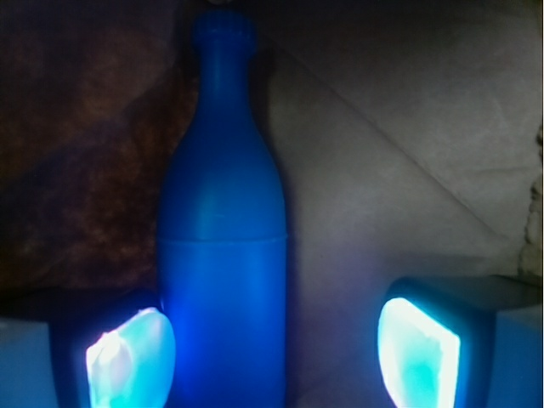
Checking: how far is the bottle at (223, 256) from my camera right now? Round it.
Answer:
0.07 m
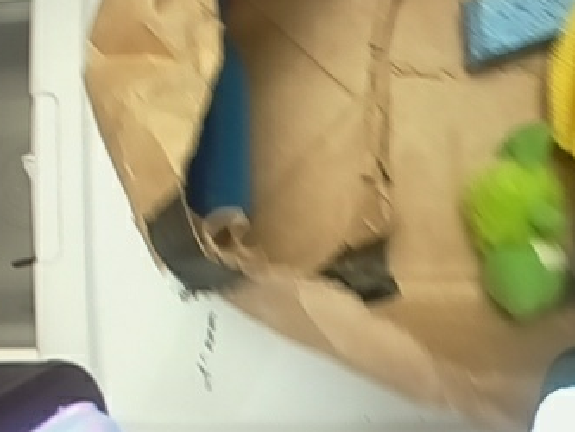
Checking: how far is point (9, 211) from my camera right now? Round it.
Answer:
0.35 m
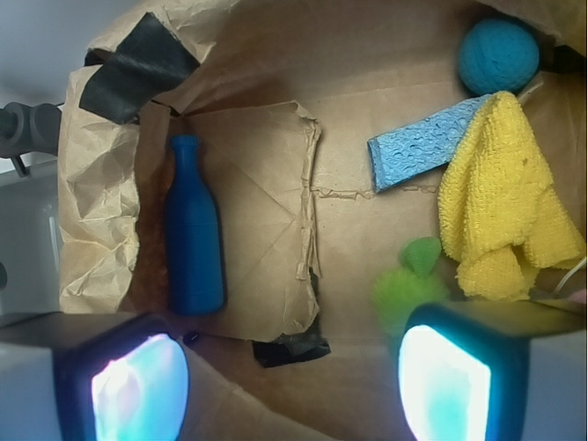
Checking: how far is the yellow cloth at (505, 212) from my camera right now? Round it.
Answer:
0.12 m
